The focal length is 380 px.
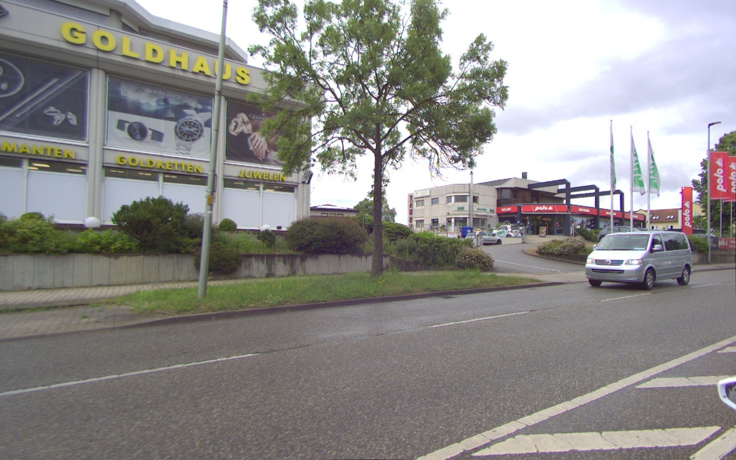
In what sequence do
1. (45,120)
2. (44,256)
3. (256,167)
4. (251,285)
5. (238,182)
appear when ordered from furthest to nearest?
(238,182)
(256,167)
(45,120)
(44,256)
(251,285)

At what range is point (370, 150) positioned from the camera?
12010mm

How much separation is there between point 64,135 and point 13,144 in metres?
1.79

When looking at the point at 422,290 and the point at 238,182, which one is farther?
the point at 238,182

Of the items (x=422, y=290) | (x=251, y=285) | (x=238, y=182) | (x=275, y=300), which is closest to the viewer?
(x=275, y=300)

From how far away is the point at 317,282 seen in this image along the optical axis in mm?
10347

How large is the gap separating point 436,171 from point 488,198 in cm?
4046

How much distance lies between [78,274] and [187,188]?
7949 mm

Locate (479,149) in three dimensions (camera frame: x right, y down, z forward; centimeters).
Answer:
(352, -259, 1223)

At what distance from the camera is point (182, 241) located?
14413mm

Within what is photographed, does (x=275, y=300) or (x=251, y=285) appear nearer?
(x=275, y=300)

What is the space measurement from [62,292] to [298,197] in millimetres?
13635

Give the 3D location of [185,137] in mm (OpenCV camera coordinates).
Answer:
(-9668, -4761, 19702)

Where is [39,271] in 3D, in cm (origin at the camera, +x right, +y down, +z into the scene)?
(-1067, 119, 1217)

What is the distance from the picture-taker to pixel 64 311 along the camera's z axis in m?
8.17

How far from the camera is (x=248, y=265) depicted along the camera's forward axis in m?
15.7

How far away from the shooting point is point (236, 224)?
834 inches

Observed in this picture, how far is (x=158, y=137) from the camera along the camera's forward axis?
1896cm

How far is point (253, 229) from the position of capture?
1844 centimetres

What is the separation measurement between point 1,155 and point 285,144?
13.0 meters

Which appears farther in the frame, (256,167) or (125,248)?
(256,167)

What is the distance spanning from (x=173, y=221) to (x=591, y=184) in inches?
2142

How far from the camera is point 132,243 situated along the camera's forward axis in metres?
13.7
